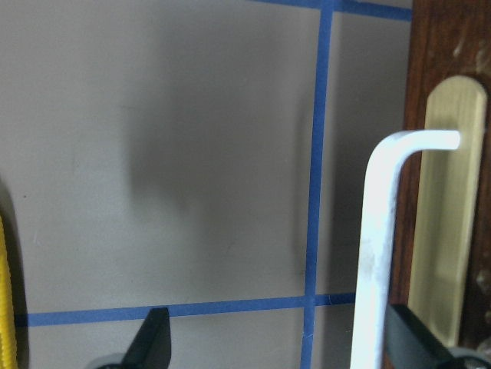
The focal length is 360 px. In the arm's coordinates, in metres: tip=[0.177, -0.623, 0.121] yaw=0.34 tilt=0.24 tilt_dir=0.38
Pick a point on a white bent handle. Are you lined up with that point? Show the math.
White bent handle: at (391, 153)
Going straight down, the gripper lands at: (227, 243)
Error right in the picture: about 0.039 m
Error up in the picture: about 0.071 m
Picture right, in the arm's axes = (cos(yaw), sin(yaw)) = (cos(0.34), sin(0.34)) = (0.943, 0.333)
Picture up, in the arm's axes = (-sin(yaw), cos(yaw)) = (-0.333, 0.943)
Move = error right * picture right + error up * picture up = 0.039 * (0.943, 0.333) + 0.071 * (-0.333, 0.943) = (0.013, 0.080) m
New position = tip + move = (0.177, -0.623) + (0.013, 0.080) = (0.190, -0.543) m
Length of the move = sqrt(0.013^2 + 0.080^2) = 0.081 m
Lined up (within 0.02 m)? 0.081 >= 0.02, so no
